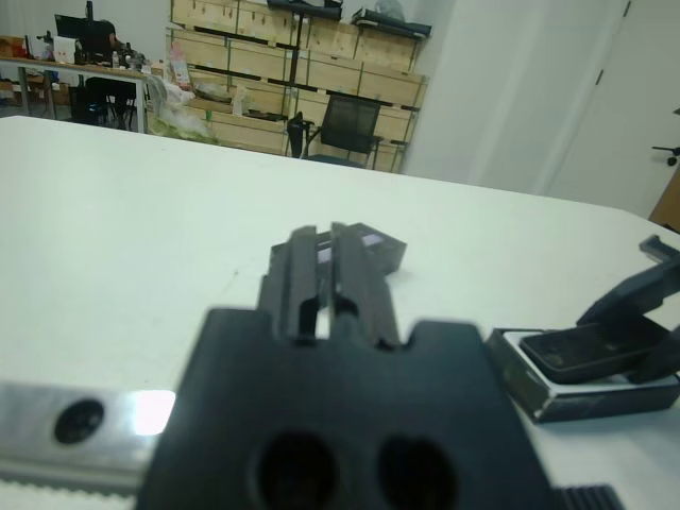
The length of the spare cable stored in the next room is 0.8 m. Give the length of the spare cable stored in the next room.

The spare cable is 0.8 m long.

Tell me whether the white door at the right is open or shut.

It looks shut.

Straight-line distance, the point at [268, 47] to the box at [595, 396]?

2.80 metres

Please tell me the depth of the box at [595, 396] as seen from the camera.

0.15 metres

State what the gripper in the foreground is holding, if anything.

The gripper doesn't appear to be holding anything; a small dark object sits on the table beyond its jaws.

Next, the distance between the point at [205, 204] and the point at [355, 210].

0.18 metres

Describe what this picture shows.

A dark gripper reaches over a white table with a small dark object ahead and a box holding a black device to the right, while an office chair, stacked wooden crates and a person at a desk are in the background.

